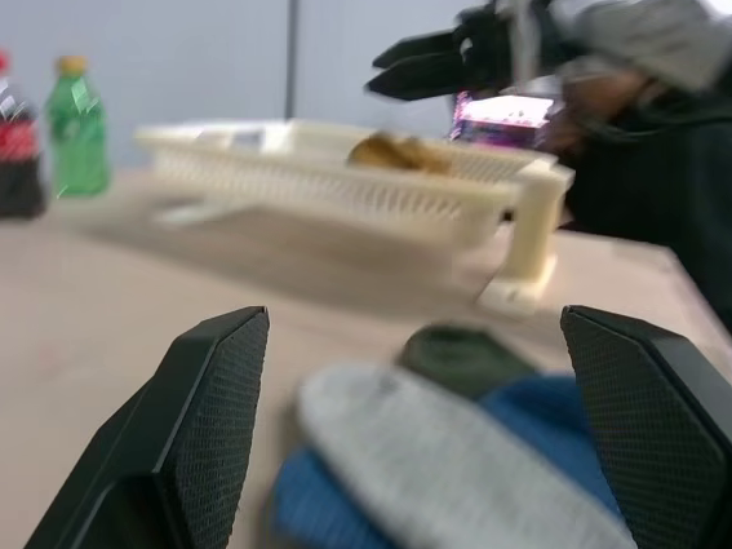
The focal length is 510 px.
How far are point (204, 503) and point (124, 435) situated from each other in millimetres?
14

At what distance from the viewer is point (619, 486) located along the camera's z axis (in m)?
0.080

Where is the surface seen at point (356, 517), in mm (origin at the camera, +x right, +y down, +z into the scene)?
(-3, 81, 168)

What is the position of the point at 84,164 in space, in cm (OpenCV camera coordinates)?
(-32.0, -12.5, 57.9)

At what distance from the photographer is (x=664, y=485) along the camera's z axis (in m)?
0.067

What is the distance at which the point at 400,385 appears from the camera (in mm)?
238

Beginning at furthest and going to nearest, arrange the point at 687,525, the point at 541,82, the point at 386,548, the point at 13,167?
1. the point at 13,167
2. the point at 541,82
3. the point at 386,548
4. the point at 687,525

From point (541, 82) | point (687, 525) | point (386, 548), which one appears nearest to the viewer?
point (687, 525)

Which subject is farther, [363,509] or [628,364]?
[363,509]

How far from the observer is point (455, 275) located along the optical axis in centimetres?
46.0

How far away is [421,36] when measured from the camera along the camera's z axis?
0.397 meters

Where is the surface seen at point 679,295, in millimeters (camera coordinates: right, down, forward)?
(292, 19, 464)

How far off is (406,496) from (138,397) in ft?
0.417

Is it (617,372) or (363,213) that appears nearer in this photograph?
(617,372)

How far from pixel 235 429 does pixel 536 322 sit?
0.335 m

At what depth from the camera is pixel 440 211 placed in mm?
359

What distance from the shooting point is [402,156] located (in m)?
0.476

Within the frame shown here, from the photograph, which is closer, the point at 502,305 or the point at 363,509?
the point at 363,509

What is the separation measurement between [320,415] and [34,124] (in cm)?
44.9

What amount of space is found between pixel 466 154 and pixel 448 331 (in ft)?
0.898

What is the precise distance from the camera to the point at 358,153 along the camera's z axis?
49.2 centimetres

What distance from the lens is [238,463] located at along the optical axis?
0.082 m

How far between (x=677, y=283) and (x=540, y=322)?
0.695 ft
